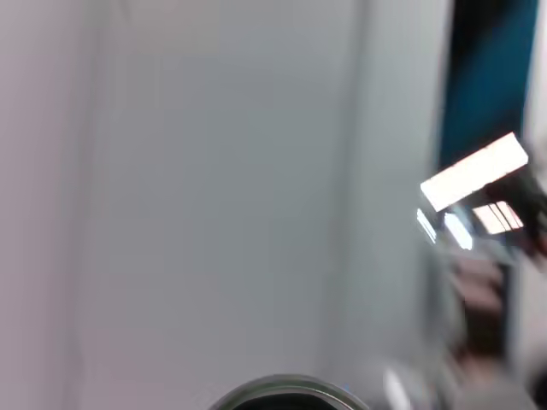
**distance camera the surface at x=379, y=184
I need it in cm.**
86.1

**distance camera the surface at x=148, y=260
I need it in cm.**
82.5

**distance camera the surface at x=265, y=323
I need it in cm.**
84.2

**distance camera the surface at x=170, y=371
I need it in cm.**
83.4

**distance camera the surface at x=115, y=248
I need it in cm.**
81.0

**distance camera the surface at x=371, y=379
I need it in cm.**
84.3

